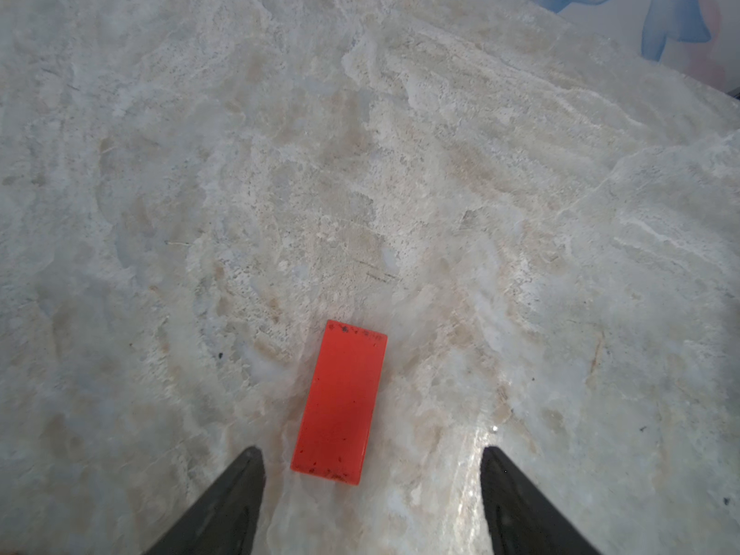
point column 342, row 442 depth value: 13.2 cm
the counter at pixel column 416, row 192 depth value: 18.9 cm
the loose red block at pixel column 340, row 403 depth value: 13.6 cm
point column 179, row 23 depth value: 19.9 cm
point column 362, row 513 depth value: 13.9 cm
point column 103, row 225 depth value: 15.9 cm
